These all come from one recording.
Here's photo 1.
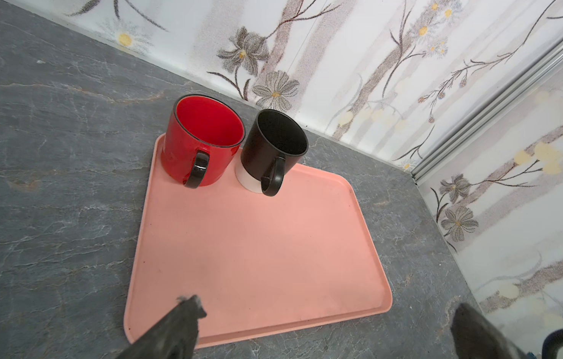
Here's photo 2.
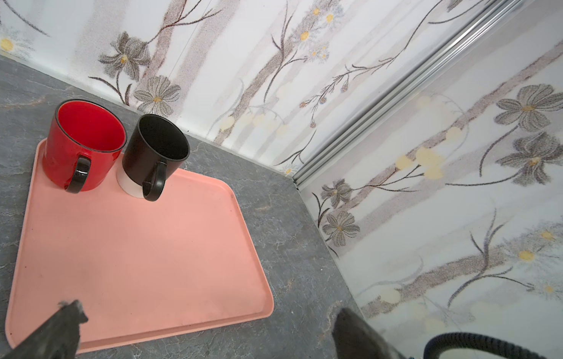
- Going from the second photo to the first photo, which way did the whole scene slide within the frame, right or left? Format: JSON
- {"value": "right"}
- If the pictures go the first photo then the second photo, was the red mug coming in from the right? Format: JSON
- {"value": "yes"}
